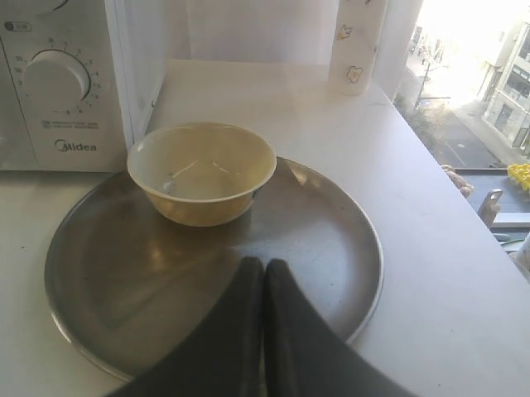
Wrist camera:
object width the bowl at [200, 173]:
12.2 cm
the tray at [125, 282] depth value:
31.7 cm
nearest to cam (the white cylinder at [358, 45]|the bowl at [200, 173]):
The bowl
